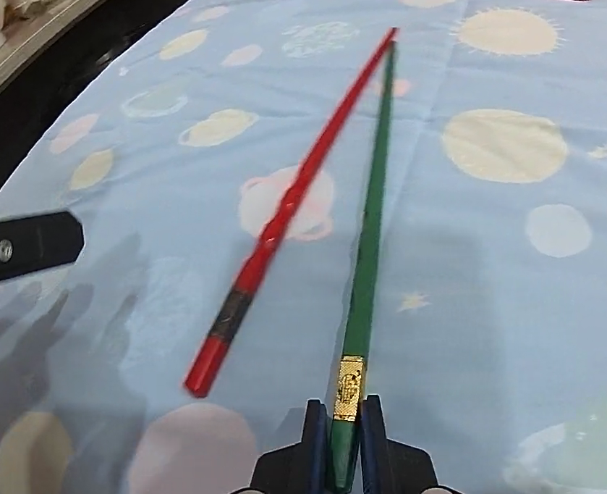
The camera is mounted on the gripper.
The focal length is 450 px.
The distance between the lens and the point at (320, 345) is 14.0 centimetres.
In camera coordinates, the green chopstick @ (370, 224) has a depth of 16.4 centimetres.
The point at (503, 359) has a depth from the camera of 11.8 centimetres.
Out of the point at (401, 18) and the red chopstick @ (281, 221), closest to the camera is the red chopstick @ (281, 221).
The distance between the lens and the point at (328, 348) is 13.8 centimetres.
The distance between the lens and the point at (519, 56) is 21.0 centimetres.
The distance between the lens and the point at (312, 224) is 17.3 centimetres.
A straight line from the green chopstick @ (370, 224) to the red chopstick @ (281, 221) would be 3.6 centimetres long.
